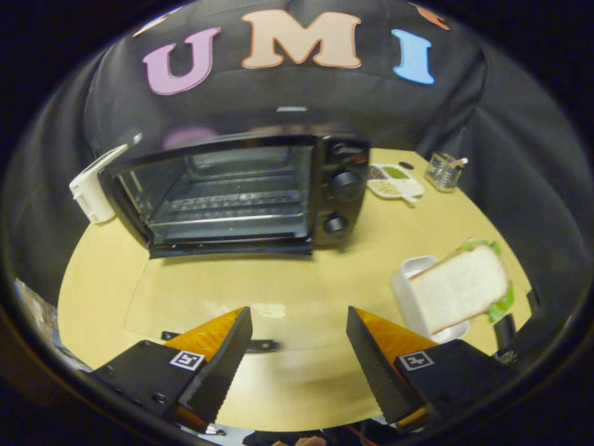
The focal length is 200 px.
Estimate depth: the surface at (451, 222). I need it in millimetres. 369 mm
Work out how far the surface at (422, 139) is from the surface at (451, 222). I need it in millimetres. 498 mm
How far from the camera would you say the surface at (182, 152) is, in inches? 6.9 in
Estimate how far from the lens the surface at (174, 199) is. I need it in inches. 13.6 in
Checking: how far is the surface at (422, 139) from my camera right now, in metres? 0.639 m
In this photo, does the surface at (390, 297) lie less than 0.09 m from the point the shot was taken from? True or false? false
